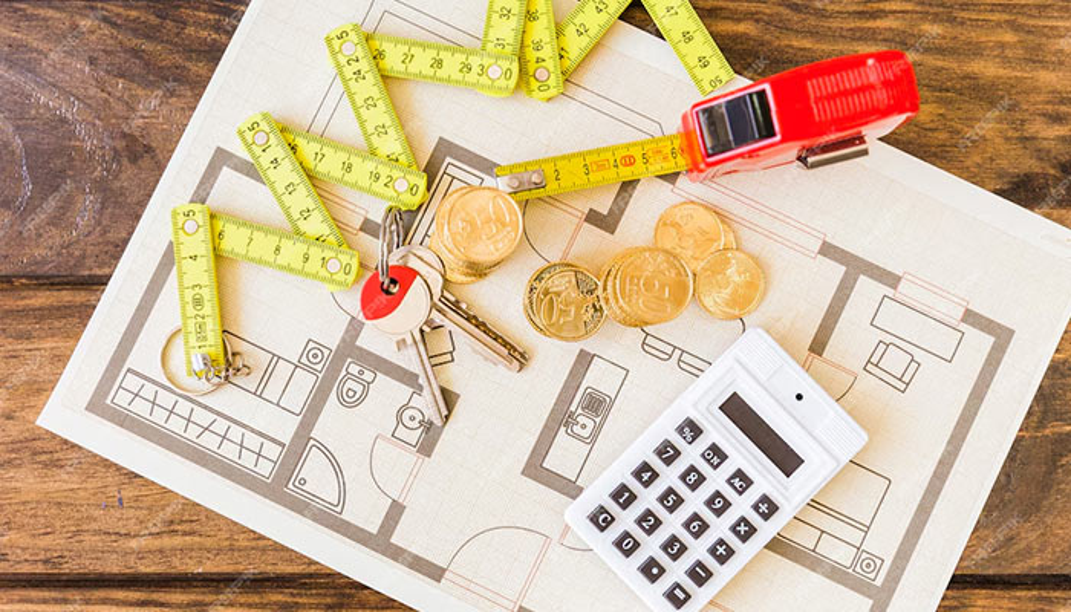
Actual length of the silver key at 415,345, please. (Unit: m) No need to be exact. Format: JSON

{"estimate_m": 0.05}

